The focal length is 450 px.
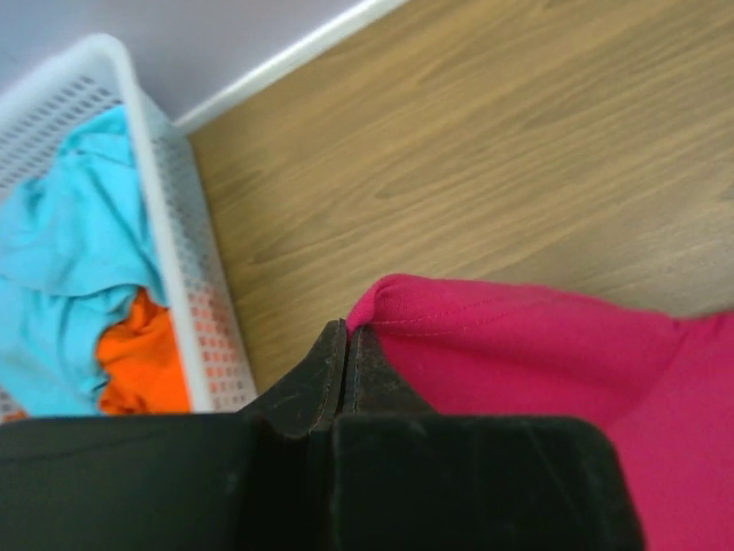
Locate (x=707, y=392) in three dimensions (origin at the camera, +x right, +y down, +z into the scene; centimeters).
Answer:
(18.7, 6.1, 24.7)

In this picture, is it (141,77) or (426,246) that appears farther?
(141,77)

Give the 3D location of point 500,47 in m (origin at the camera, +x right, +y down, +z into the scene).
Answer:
(0.093, -0.168, 0.319)

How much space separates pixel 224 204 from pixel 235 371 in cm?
15.0

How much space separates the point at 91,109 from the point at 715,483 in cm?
49.9

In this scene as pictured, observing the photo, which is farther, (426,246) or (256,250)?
(256,250)

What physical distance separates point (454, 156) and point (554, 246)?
0.10 m

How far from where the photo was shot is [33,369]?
1.128ft

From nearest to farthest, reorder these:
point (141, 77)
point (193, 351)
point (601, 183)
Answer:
1. point (193, 351)
2. point (601, 183)
3. point (141, 77)

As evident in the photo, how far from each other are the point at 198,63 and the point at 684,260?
39.1 centimetres

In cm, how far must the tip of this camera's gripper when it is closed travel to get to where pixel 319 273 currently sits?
20.7

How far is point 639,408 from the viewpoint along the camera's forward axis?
0.833 ft

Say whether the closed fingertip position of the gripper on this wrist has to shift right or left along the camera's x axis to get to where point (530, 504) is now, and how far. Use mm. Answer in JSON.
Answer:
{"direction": "right", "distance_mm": 16}

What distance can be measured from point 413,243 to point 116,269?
20.9 cm

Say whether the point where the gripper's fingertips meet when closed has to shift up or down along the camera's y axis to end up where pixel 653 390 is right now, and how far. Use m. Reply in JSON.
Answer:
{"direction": "down", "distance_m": 0.045}

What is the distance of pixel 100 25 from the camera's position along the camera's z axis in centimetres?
32.2

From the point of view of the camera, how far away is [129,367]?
31.5 cm

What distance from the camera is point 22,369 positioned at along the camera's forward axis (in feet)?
1.16

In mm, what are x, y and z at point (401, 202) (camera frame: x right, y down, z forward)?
(24, -59, 334)

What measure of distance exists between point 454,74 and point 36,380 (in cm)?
40.5

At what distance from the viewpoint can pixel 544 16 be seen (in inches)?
12.20

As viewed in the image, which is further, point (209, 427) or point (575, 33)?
point (575, 33)

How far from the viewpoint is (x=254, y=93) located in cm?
40.3

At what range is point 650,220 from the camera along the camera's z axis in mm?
273

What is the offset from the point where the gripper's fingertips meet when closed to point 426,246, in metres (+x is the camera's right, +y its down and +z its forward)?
(0.046, -0.042, 0.174)

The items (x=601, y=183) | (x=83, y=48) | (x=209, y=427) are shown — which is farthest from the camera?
(x=83, y=48)

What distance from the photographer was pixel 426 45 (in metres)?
0.34
